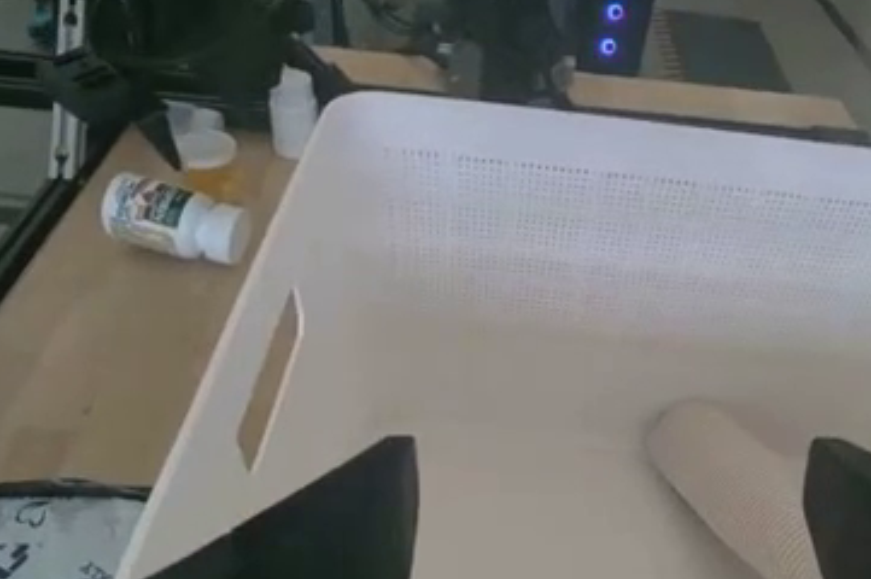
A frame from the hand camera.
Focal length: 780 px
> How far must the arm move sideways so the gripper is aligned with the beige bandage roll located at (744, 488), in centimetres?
right: 11.5cm
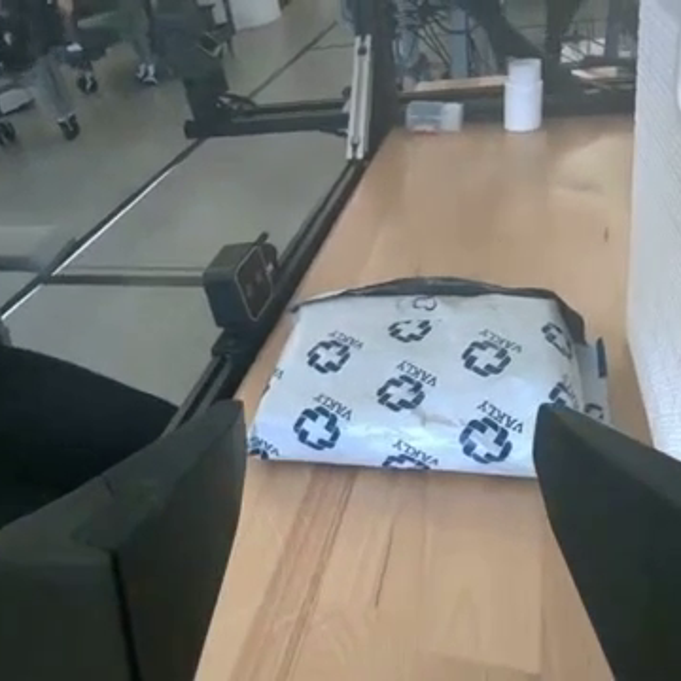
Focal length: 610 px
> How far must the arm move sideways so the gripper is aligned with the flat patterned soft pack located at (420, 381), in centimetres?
right: 3.6cm
